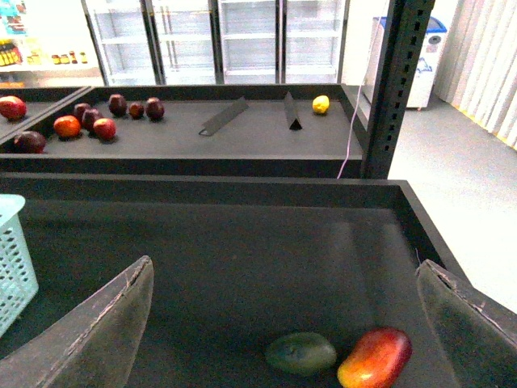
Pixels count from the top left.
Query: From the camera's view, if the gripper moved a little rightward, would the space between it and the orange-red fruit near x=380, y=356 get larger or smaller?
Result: Smaller.
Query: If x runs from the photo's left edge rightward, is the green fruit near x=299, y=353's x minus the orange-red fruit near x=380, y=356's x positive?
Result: No.
